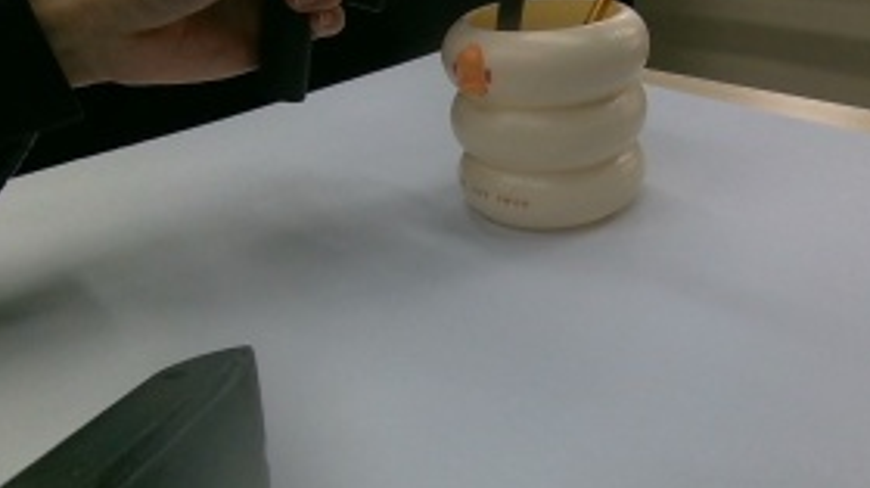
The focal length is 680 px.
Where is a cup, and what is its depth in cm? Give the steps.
Pixel: (548, 110)
Opposite edges: (452, 113), (644, 113)
Apparent span = 644 - 452 = 192 px
Physical span ~ 9.6 cm
Depth = focal length * physical span / apparent span = 680 * 9.6 / 192 = 34.0 cm
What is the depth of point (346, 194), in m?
0.42
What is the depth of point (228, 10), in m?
0.31
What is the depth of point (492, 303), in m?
0.31
